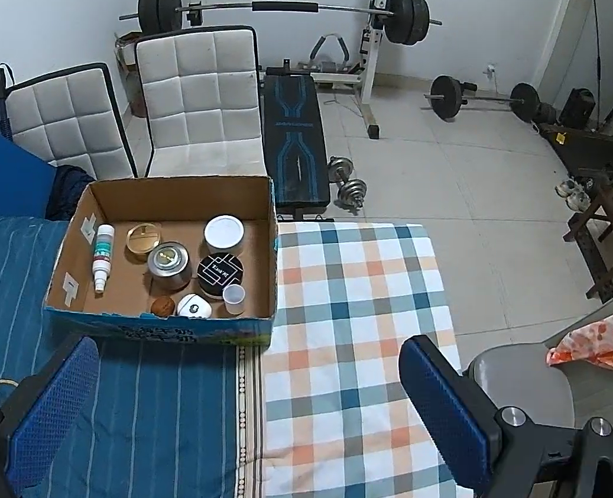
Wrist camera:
Kindly provide the distance between the surface at (70, 10) and the surface at (174, 88). In cm, please.
Answer:
Approx. 73.6 centimetres
Determine whether the surface at (20, 356) is positioned farther from the camera than the surface at (461, 43).
Answer:
No
Which is nearer to us in this shot, the surface at (210, 235) or the surface at (517, 10)?
Answer:
The surface at (210, 235)
Find out if the surface at (174, 88) is farther than 40 centimetres from the camera
Answer:
Yes
Given the surface at (70, 10) and the surface at (506, 374), return the one closer to the camera.
Answer:
The surface at (506, 374)
Using depth, how far is the surface at (20, 356) from the surface at (461, 43) in cm?
Answer:
Approx. 269.5 centimetres
Now find how far the surface at (210, 235) is from the surface at (517, 10). In cm, please.
Answer:
Approx. 254.7 centimetres
